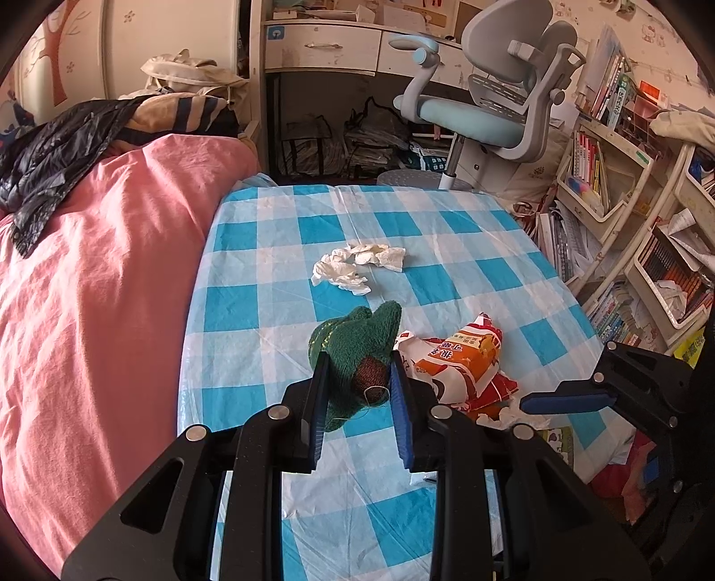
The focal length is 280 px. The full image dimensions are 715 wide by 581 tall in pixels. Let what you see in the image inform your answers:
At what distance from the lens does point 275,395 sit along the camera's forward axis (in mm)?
205

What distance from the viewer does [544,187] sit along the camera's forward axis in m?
0.789

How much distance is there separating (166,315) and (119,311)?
0.053 metres

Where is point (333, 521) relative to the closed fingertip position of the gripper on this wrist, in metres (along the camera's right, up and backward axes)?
(-0.015, -0.127, -0.012)

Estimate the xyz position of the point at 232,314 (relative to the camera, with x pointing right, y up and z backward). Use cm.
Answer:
(-12.0, -2.3, -24.8)

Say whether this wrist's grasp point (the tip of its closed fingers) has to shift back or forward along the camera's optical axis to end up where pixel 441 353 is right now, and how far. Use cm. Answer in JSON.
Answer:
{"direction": "forward", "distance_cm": 10.5}

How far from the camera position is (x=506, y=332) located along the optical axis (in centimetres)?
27.2

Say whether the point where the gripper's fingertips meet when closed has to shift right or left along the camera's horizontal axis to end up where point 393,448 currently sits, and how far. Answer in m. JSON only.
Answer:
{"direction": "right", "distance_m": 0.029}

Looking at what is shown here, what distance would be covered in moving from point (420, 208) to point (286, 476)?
0.393 metres

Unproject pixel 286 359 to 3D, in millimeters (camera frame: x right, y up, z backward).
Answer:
(-60, -60, -228)

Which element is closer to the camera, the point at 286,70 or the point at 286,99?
the point at 286,70

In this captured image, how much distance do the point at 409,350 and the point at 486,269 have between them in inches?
6.99

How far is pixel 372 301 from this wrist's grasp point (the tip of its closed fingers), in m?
0.155

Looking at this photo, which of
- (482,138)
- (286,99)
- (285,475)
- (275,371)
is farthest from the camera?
(286,99)

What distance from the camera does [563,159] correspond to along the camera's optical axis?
2.198 ft

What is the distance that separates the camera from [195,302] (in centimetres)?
25.0

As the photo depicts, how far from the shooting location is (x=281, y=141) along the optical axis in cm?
112.6

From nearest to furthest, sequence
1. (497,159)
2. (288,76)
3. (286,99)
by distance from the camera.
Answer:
1. (497,159)
2. (288,76)
3. (286,99)

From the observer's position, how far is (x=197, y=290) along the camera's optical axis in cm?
26.1

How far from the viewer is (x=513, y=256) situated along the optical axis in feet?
1.196

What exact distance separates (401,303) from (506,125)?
603 mm

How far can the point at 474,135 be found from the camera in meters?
0.565

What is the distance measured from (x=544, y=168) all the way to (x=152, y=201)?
1.087 metres

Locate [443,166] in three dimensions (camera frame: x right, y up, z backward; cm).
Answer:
(44.9, 63.9, -127.1)

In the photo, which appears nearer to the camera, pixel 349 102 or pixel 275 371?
pixel 275 371

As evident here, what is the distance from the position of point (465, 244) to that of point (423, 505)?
12.94 inches

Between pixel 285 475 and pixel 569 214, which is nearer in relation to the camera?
pixel 285 475
